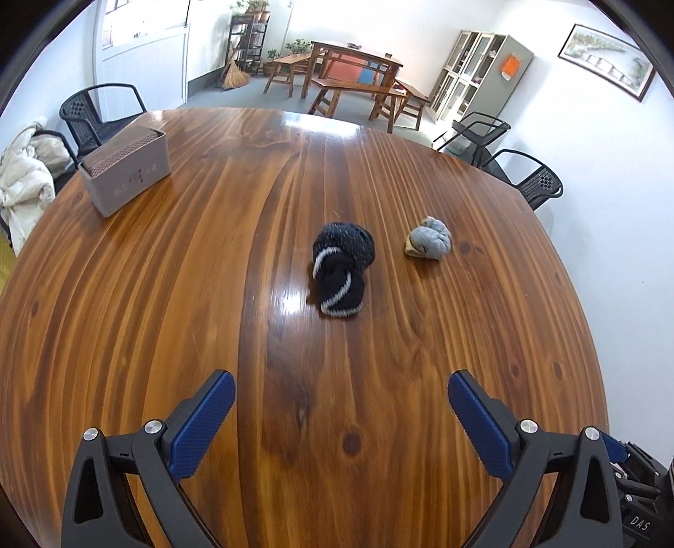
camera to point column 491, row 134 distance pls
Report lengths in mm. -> About 1905 mm from the camera.
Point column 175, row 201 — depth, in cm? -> That's 24.1 cm.
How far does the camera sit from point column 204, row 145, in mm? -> The depth is 308 mm.
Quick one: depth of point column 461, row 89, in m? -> The camera is 2.287 m from point column 461, row 89.
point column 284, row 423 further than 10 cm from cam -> Yes
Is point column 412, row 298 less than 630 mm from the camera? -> Yes
